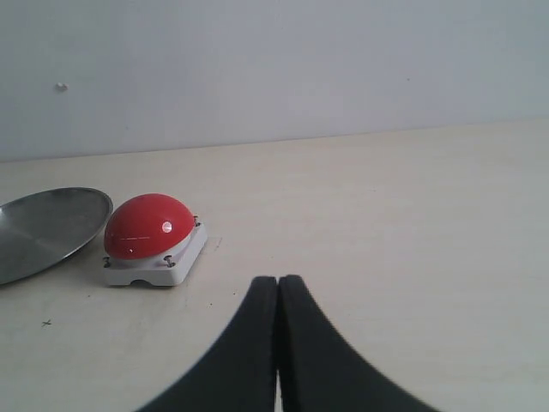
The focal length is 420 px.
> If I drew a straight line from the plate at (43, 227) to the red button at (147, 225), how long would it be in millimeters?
Approx. 230mm
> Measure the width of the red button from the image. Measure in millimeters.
Approx. 103mm
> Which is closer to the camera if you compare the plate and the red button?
The red button
